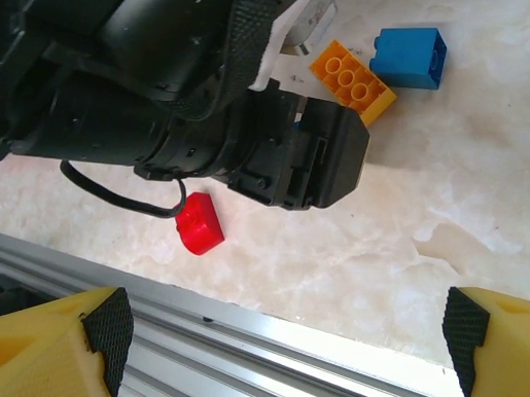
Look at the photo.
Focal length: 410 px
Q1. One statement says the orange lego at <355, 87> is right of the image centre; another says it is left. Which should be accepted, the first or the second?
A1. the first

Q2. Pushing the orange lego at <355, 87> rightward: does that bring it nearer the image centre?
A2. no

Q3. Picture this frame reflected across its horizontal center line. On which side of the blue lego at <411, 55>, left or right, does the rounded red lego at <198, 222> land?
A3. left

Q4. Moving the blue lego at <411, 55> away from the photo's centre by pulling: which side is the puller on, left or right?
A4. right

